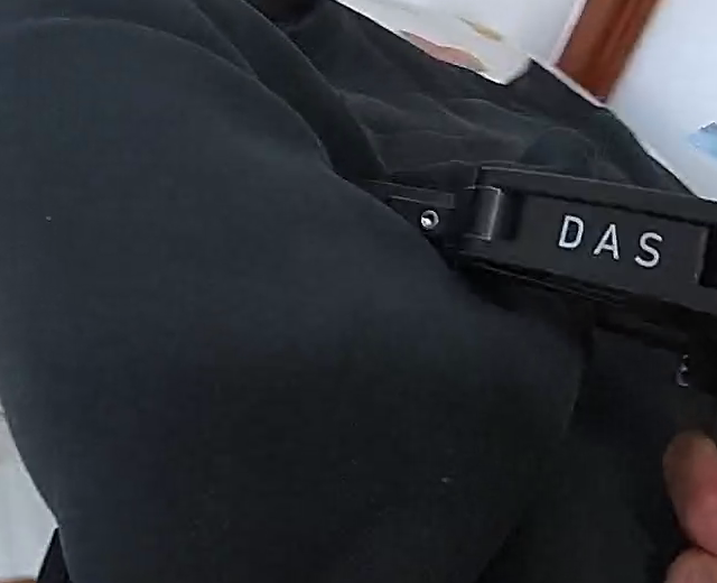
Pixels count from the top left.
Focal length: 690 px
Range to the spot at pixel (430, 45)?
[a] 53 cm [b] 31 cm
a
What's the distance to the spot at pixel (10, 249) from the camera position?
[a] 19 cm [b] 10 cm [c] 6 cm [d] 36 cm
b
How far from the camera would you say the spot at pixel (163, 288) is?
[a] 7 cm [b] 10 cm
b
